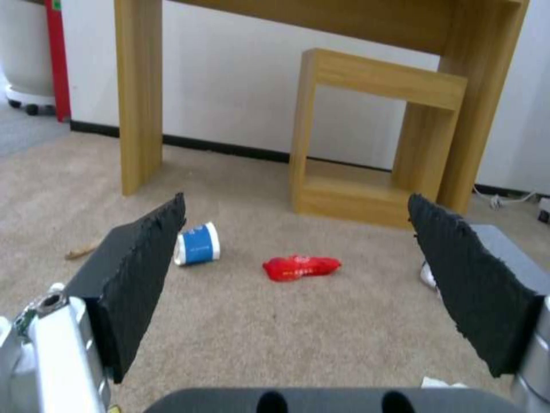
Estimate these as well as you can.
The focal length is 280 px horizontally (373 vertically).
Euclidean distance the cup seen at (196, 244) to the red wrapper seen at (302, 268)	11.5 in
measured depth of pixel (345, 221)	43.8 in
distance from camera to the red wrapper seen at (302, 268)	30.1 in
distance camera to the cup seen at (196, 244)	29.0 in
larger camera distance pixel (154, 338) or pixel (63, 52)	pixel (63, 52)
